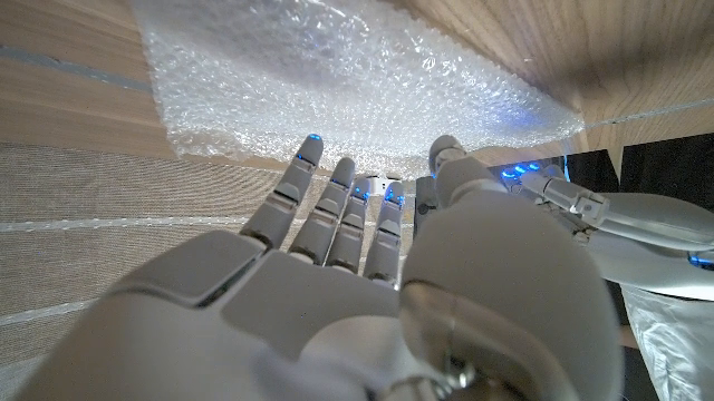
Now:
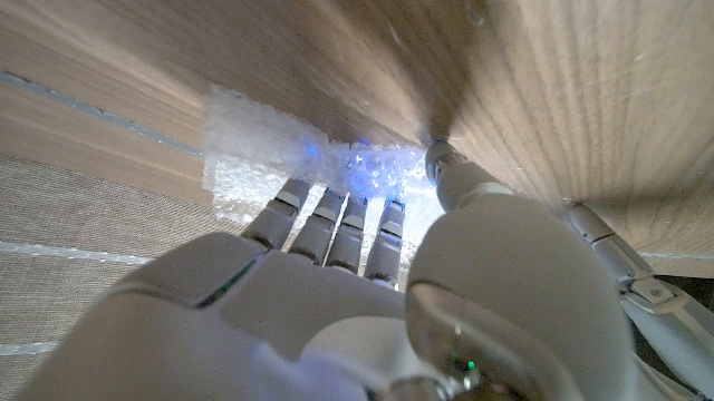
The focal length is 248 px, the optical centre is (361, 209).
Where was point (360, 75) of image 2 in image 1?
out of view
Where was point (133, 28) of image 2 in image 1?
out of view
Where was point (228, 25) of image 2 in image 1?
out of view
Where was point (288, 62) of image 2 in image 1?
out of view
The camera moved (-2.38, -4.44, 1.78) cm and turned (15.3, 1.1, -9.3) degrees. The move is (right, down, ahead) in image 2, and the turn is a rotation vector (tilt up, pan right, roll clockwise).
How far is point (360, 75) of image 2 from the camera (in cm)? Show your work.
Same point in image 1: out of view, so can't triangulate
Depth ≈ 9.0 cm
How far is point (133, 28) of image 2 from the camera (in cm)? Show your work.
Same point in image 1: out of view, so can't triangulate
Depth ≈ 7.9 cm
